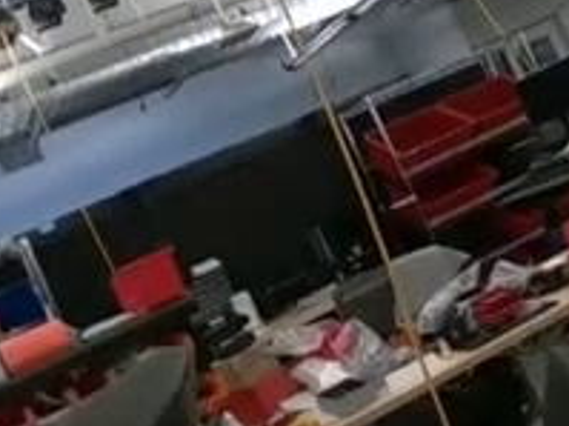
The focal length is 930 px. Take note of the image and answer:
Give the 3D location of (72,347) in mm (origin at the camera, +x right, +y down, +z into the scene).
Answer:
(-495, 315, 2151)

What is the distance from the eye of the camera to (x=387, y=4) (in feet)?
18.29

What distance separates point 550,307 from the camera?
2.48 meters

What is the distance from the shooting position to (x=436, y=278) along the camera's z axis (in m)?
3.06

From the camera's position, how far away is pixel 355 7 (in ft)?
17.54

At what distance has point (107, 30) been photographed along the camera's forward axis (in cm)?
492.9

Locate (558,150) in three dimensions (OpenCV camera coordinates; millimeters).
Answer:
(1454, -332, 4909)

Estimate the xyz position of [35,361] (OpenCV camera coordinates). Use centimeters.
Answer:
(-57.8, 34.6, 213.5)

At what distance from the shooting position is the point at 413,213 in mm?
4886

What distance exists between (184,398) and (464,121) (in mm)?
5075

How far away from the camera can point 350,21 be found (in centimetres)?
544.4

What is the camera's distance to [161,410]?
8.7 cm

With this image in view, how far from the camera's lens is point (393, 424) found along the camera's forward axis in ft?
8.54
